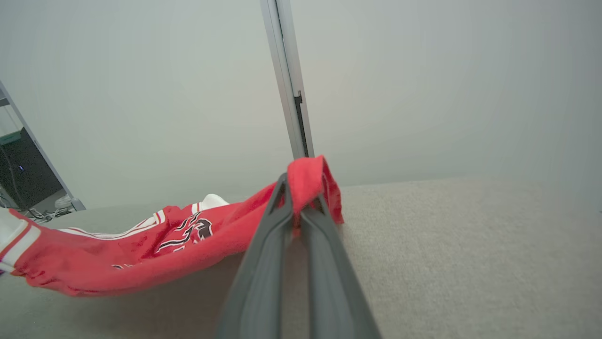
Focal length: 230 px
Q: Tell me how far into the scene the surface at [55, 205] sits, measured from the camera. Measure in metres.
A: Approximately 1.357 m.
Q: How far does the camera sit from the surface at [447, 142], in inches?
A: Estimated at 23.7 in.
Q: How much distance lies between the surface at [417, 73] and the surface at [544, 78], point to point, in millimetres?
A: Close to 288 mm.
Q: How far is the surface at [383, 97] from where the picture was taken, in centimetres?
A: It's roughly 57.9 cm from the lens.
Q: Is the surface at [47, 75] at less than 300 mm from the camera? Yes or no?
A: No.
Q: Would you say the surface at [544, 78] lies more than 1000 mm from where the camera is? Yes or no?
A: No.
